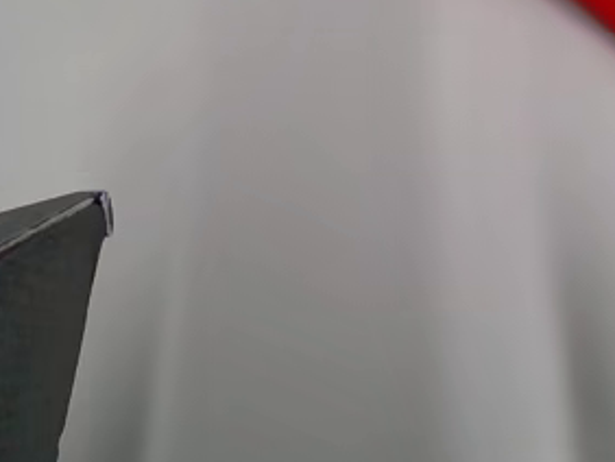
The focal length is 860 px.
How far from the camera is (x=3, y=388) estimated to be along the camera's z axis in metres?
0.076

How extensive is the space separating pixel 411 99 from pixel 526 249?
0.127 feet

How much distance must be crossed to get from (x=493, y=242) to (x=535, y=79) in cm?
3.5

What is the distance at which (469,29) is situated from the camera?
17.0 cm

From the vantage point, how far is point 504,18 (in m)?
0.169

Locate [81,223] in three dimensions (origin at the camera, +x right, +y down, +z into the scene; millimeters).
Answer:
(-25, -1, 99)

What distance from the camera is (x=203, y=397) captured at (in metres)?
0.153

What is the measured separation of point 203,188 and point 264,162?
1.3 cm

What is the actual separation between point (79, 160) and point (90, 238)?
8.4cm

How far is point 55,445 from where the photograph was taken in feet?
0.301

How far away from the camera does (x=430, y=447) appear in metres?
0.140

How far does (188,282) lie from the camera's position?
0.163 meters

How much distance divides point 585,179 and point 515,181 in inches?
0.49

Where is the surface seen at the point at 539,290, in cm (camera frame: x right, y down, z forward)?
(3.9, 1.0, 14.5)

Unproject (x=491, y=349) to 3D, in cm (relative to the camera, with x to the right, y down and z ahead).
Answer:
(3.1, 1.9, 14.4)

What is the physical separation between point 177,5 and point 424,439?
0.363 ft

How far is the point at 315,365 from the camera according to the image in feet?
0.493

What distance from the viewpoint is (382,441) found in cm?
14.2
